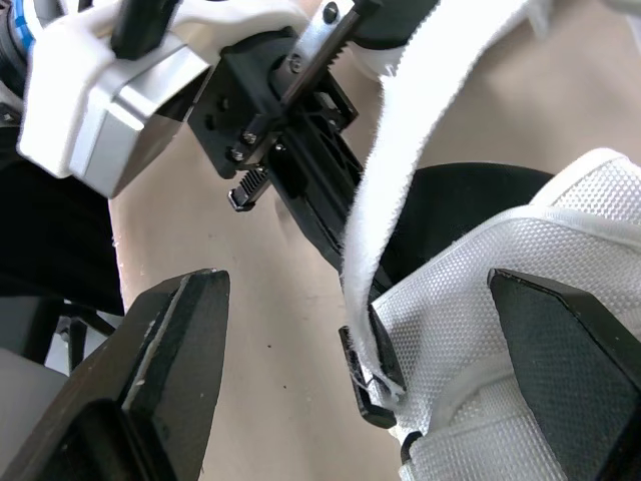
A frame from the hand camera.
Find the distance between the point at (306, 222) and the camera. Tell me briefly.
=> I'd say 14.7 centimeters.
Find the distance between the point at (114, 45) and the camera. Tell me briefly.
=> I'd say 9.2 centimeters.
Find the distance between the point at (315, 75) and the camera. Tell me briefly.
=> I'd say 13.1 centimeters.
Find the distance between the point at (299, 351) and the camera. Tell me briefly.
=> I'd say 18.4 centimeters.
